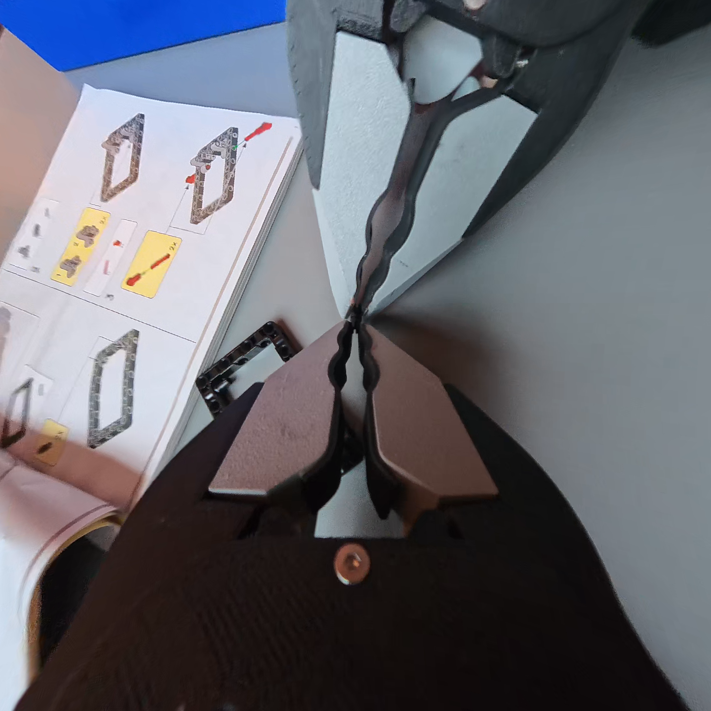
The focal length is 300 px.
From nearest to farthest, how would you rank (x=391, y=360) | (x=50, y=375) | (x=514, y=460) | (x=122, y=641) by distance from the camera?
(x=122, y=641) < (x=514, y=460) < (x=391, y=360) < (x=50, y=375)

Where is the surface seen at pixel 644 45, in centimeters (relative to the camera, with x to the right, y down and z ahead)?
(15.0, -16.0, 15.4)

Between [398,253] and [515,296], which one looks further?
[515,296]

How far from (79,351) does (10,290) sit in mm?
86

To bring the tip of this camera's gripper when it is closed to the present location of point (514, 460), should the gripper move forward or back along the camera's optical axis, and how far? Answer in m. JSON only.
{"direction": "back", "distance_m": 0.081}

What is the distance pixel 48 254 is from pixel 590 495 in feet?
1.15

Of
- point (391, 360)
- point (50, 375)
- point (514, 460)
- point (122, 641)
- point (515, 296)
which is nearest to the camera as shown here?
point (122, 641)

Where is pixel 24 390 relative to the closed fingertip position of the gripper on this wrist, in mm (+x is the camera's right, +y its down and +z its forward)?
(-211, 37, 38)

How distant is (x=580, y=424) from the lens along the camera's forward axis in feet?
0.42

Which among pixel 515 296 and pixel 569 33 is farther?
pixel 515 296

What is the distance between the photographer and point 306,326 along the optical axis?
165 millimetres

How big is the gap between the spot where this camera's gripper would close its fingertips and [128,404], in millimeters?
140

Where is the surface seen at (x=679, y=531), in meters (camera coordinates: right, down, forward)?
(0.126, 0.068, 0.116)

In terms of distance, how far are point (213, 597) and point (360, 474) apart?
0.10m

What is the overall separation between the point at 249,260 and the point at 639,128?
0.21 metres

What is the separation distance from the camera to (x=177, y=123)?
0.691 feet

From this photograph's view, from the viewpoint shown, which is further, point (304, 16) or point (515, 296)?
point (515, 296)

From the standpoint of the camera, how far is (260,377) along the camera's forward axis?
165mm

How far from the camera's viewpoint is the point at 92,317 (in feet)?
0.63

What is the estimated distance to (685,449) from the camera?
0.12 meters

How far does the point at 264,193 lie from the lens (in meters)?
0.18

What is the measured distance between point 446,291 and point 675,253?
0.329 ft

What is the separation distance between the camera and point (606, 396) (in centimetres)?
13.0

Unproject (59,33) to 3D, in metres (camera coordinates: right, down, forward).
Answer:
(-0.226, -0.246, 0.228)

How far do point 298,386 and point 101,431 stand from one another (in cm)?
15.6

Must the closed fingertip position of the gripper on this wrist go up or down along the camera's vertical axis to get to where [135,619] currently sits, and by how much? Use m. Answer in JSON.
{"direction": "down", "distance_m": 0.054}

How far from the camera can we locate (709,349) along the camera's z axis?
125 mm
